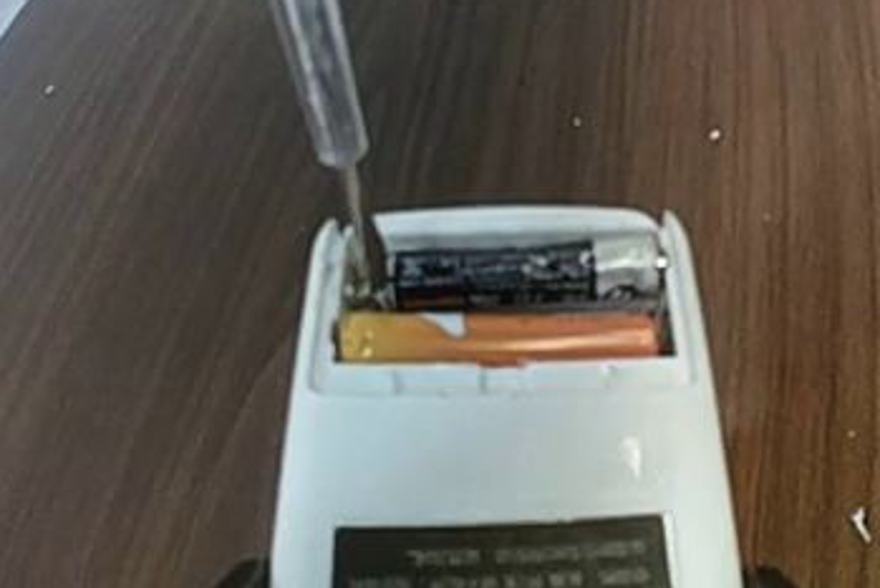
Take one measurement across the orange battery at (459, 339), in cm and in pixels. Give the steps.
Actual span ≈ 4.2 cm
Endpoints: (341, 339), (659, 339)
Span in pixels = 659 − 341 = 318 px
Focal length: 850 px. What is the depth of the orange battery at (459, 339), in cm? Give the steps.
Distance = focal length × actual span ÷ span in pixels = 850 × 4.2 ÷ 318 = 11.2 cm
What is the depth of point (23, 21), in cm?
56.9
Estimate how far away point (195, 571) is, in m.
0.20
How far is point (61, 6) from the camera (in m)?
0.54
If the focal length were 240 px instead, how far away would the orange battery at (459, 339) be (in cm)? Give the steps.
Distance = focal length × actual span ÷ span in pixels = 240 × 4.2 ÷ 318 = 3.2 cm
